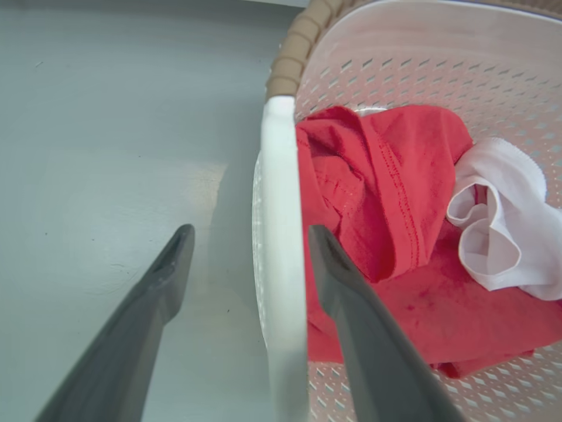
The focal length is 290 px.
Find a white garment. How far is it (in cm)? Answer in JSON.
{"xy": [529, 248], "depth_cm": 17.0}
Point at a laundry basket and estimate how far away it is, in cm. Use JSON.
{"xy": [514, 62], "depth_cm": 15.3}
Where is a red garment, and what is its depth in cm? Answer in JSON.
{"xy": [379, 159], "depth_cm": 17.2}
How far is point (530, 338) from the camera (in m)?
0.176
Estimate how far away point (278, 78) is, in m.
0.080
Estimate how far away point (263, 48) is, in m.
0.244
